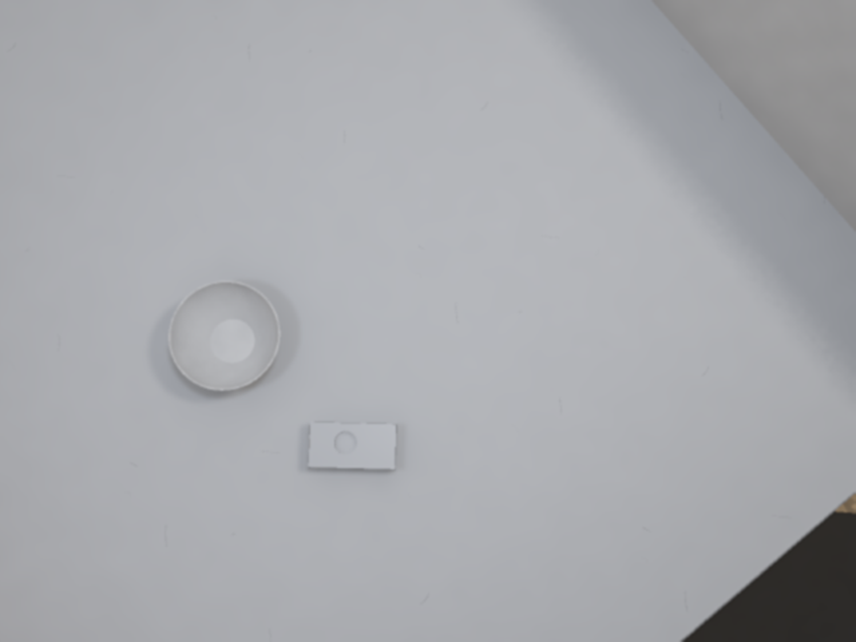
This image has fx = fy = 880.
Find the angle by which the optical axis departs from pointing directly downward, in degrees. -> ~10°.
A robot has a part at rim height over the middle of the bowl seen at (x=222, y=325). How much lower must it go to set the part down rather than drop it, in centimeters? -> ~4 cm.
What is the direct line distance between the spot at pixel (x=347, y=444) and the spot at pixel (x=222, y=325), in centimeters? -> ~16 cm.
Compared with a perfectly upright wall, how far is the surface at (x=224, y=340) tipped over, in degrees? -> ~90°.
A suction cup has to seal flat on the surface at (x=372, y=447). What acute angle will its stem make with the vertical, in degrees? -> ~0°.
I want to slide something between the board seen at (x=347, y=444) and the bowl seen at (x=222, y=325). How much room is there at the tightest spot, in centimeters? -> ~6 cm.
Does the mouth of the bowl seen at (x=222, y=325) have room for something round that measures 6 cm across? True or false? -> True.
